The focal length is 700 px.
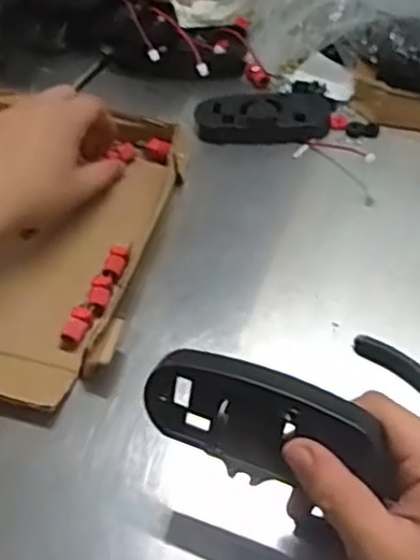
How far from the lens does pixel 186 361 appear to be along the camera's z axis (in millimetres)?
339

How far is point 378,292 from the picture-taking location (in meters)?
0.483

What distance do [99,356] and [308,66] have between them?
36.7cm

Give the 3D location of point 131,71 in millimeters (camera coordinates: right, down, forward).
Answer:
(-74, -197, 646)

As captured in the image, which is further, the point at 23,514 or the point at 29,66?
the point at 29,66

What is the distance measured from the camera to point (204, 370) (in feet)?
1.107

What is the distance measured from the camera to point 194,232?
0.529m

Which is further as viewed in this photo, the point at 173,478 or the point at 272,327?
the point at 272,327

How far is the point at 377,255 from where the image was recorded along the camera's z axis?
1.675ft

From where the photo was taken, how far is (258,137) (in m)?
0.582

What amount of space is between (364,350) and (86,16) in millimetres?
459

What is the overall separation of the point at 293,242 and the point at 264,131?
0.113 meters

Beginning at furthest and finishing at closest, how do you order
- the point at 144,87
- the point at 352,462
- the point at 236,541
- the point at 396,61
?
the point at 144,87 → the point at 396,61 → the point at 236,541 → the point at 352,462

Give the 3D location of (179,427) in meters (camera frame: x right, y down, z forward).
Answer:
(-0.015, 0.071, 0.343)

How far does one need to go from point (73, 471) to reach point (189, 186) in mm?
249

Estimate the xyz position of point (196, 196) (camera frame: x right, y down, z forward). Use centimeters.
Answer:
(-1.1, -6.8, 55.8)

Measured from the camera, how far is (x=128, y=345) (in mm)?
460

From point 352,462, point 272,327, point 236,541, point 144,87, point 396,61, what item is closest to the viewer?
point 352,462

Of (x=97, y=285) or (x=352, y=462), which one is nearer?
(x=352, y=462)

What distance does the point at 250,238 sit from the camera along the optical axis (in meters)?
0.529

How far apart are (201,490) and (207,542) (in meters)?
0.030

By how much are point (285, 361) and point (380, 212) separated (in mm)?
167

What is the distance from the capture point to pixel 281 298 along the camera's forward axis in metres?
0.486
